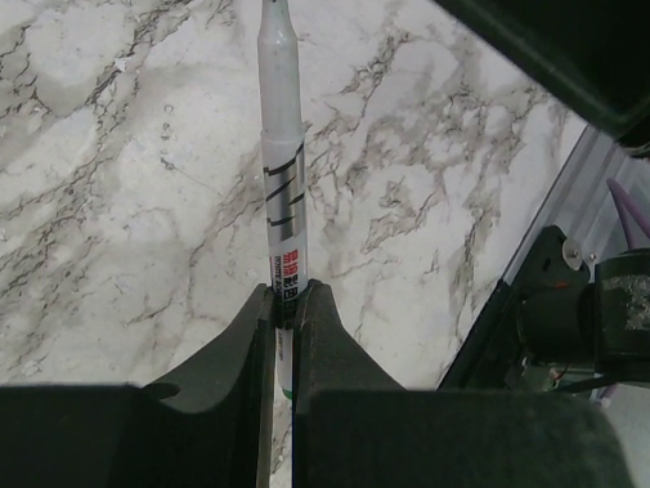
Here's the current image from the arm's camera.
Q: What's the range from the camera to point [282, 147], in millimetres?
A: It's 108 mm away.
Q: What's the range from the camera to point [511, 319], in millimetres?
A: It's 423 mm away.
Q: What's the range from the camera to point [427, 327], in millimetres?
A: It's 385 mm away.
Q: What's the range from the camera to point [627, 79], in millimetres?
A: It's 85 mm away.
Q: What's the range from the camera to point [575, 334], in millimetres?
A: It's 378 mm away.
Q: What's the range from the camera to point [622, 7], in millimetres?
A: It's 82 mm away.
